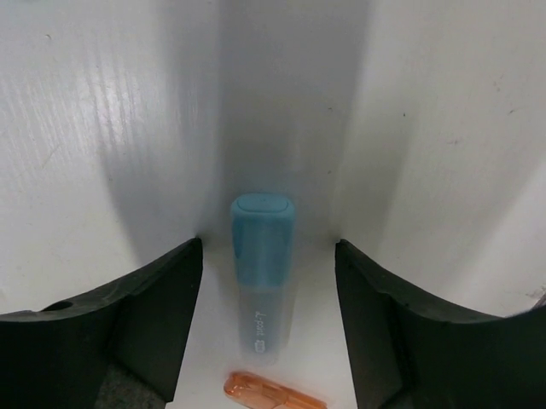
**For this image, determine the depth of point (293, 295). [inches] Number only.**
6.7

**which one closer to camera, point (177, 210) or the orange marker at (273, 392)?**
point (177, 210)

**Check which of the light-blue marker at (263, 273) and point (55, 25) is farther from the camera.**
light-blue marker at (263, 273)

